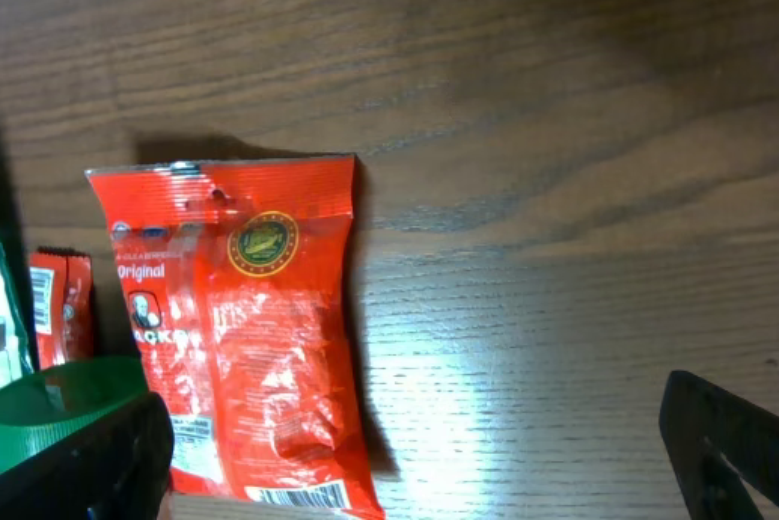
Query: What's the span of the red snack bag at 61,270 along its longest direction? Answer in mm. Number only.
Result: 57
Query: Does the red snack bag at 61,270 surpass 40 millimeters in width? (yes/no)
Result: No
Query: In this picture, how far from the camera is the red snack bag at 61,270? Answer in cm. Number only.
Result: 24.1
